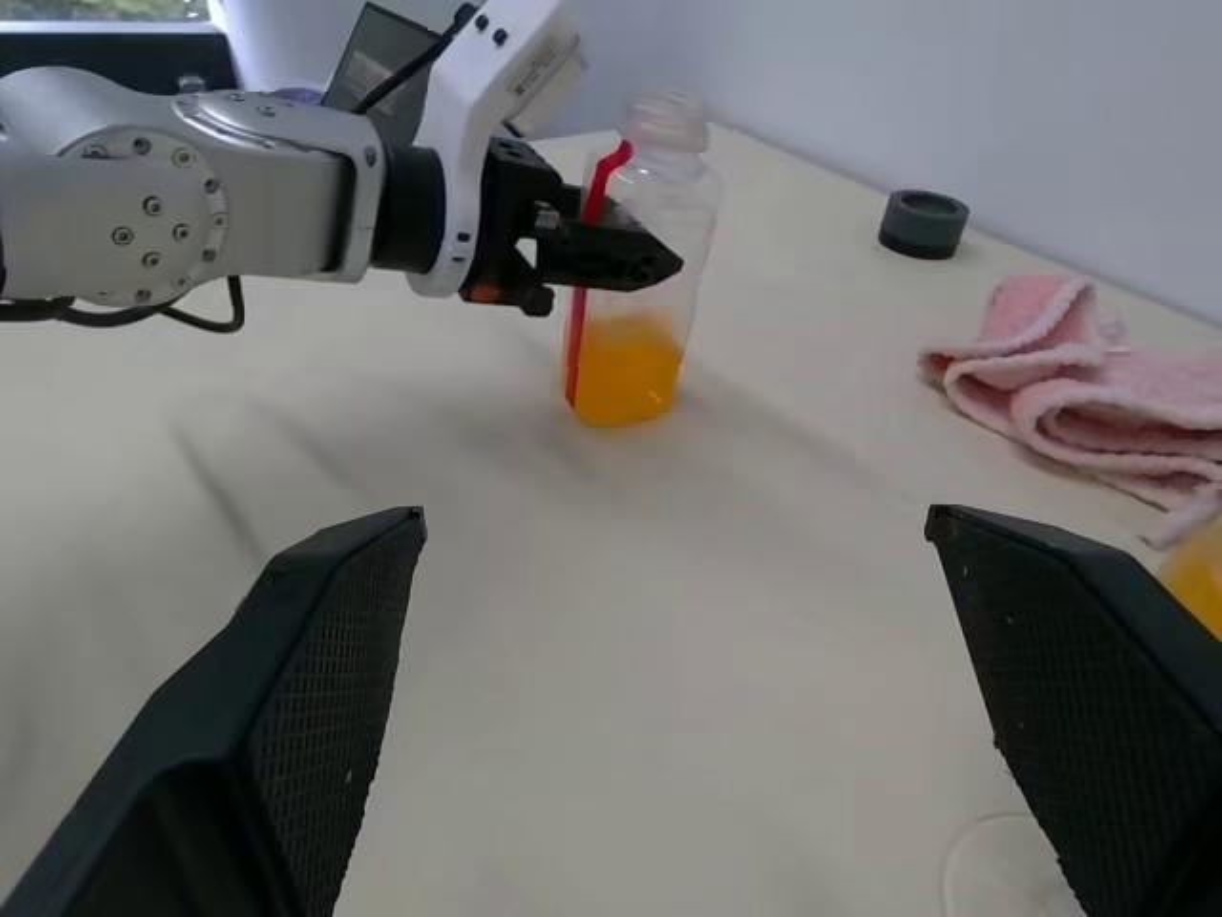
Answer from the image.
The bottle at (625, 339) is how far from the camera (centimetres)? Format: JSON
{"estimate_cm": 36.8}
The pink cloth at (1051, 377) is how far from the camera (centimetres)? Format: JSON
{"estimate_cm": 41.5}
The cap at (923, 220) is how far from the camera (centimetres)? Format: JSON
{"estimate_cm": 59.2}
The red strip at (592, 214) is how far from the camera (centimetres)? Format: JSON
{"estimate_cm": 32.7}
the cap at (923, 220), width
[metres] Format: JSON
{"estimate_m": 0.062}
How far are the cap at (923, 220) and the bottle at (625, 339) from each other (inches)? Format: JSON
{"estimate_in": 13.9}
